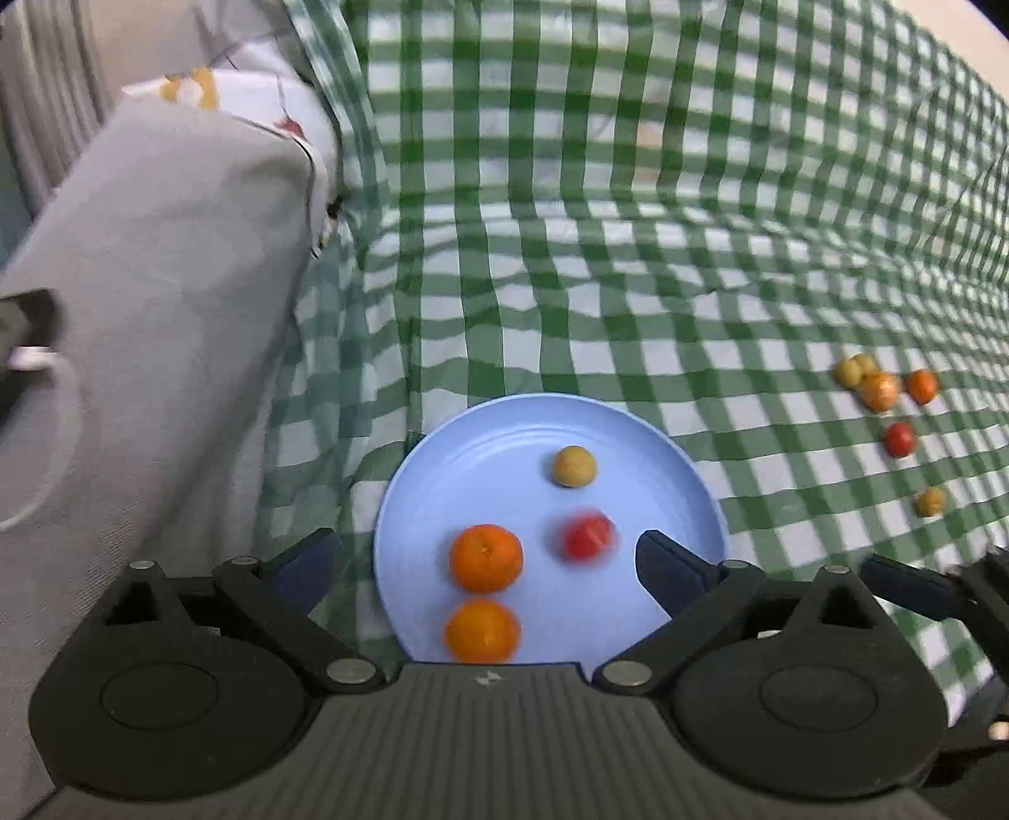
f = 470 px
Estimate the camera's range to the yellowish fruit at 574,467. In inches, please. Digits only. 10.6
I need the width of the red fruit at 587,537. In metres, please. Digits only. 0.032
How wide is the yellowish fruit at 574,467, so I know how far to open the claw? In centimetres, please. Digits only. 2.6
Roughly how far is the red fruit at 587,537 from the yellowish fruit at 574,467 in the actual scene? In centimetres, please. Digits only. 4.3
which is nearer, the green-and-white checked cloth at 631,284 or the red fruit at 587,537 red fruit
